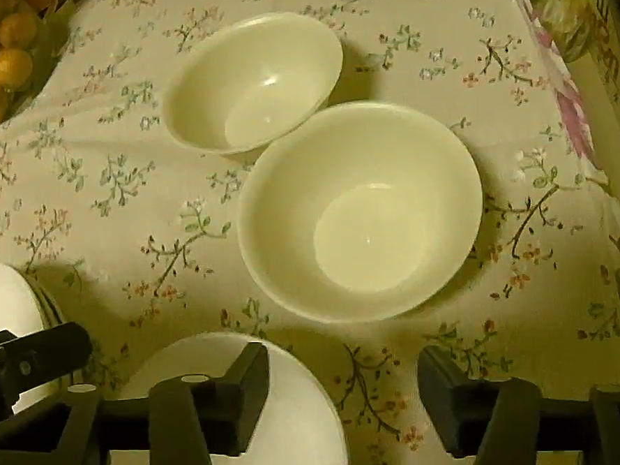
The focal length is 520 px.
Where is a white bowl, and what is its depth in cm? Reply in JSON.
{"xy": [362, 207], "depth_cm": 27.6}
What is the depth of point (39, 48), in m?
0.386
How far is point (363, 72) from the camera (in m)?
0.323
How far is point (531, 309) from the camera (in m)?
0.231
